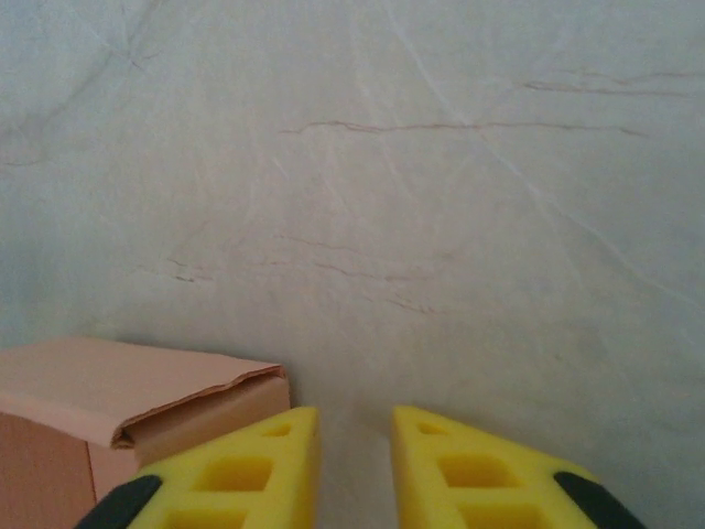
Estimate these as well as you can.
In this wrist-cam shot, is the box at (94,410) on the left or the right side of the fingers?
Left
